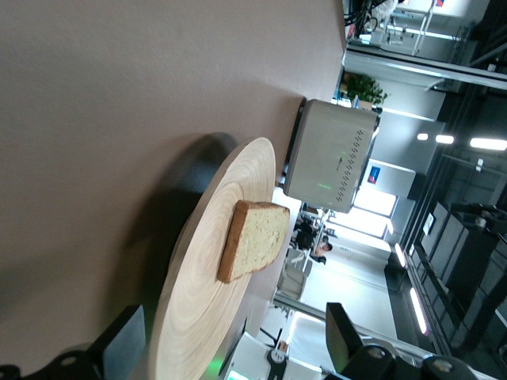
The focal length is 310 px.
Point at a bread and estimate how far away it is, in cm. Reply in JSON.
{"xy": [259, 225], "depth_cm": 41.2}
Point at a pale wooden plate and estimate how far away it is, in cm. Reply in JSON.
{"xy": [198, 305], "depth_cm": 35.2}
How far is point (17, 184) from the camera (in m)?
0.138
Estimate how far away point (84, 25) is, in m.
0.145
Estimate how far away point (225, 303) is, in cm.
43.2
